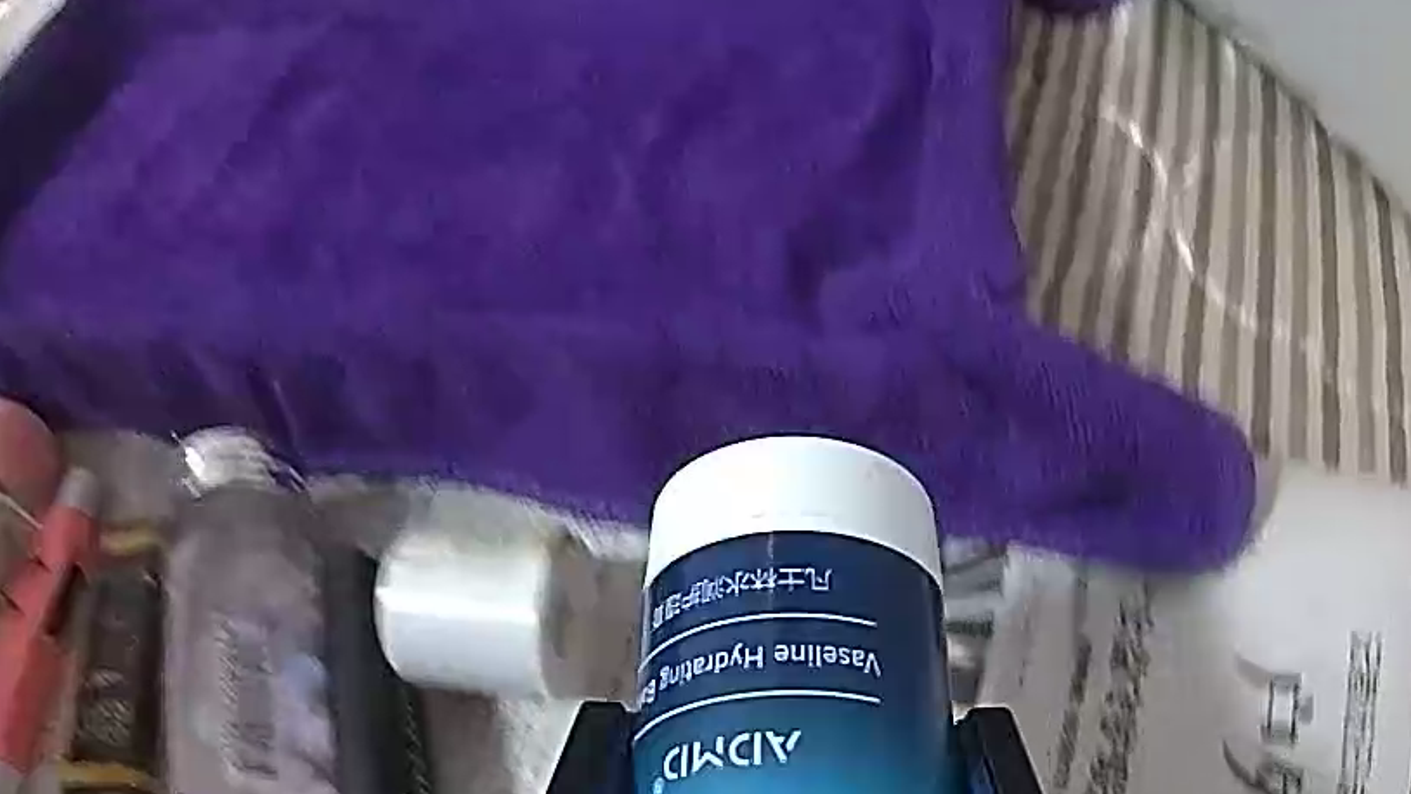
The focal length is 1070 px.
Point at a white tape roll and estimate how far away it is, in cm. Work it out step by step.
Location: (470, 612)
Endpoints: (479, 691), (486, 536)
Apparent size = sqrt((486 - 479)**2 + (691 - 536)**2) = 155 px
Physical size ~ 2.7 cm
Distance from the camera = focal length * physical size / apparent size = 1070 * 2.7 / 155 = 18.6 cm
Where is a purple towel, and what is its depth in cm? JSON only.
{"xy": [557, 165], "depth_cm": 25.7}
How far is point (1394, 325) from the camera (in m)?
0.22
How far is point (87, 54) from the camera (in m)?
0.31
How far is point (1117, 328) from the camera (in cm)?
22.2
